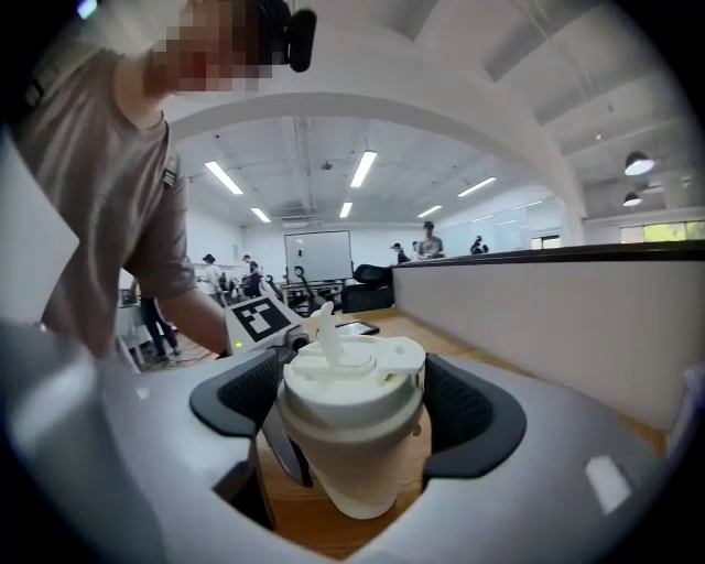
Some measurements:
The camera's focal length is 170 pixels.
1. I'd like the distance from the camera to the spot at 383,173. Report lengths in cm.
419.2 centimeters
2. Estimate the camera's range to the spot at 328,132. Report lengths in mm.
2583 millimeters
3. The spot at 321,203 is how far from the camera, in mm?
5673 millimeters
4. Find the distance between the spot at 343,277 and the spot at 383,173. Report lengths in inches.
130.0 inches
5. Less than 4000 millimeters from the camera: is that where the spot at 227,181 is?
yes
